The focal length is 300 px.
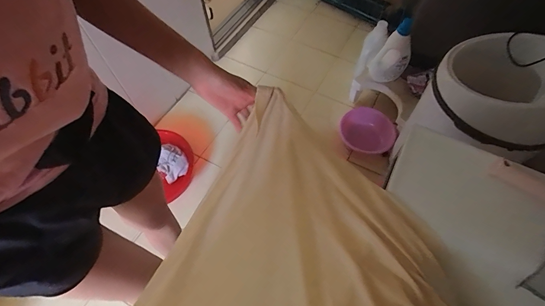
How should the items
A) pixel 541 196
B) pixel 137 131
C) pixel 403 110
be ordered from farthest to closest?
pixel 403 110 → pixel 137 131 → pixel 541 196

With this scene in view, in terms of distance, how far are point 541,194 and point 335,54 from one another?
4.704ft

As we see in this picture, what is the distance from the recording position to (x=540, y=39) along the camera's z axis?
2.670 ft

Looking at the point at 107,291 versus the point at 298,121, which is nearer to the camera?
the point at 298,121

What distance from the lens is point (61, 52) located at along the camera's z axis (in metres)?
0.250

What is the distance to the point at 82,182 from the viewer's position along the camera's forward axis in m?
0.429

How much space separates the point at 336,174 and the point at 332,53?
1439 mm

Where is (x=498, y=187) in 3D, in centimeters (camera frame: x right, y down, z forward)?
(30.1, 4.6, 38.0)

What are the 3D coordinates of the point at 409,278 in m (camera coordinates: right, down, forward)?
(0.155, 0.142, 0.331)

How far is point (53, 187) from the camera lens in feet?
1.308

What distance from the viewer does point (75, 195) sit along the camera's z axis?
42.4 centimetres

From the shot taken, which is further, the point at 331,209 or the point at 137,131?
the point at 137,131

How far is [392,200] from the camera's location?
376mm

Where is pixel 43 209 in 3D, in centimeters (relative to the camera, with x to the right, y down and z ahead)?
(-29.3, 7.3, 40.3)

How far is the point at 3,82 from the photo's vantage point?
0.220 metres

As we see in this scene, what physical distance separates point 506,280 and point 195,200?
1116 mm

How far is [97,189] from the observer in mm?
462

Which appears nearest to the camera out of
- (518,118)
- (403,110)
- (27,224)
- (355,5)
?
(27,224)

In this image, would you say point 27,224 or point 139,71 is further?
point 139,71

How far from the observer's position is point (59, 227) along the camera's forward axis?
16.91 inches

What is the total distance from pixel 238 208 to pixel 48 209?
0.245 m

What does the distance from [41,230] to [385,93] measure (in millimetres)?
1327

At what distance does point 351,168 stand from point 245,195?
151 millimetres
